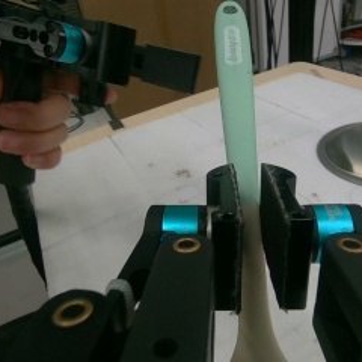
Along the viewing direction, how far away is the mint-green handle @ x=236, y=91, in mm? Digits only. 103
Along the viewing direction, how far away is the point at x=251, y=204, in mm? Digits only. 98
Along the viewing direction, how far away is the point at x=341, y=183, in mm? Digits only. 329
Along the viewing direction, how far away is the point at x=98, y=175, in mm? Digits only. 439
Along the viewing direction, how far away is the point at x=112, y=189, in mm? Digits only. 405
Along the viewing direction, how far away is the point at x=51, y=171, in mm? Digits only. 475
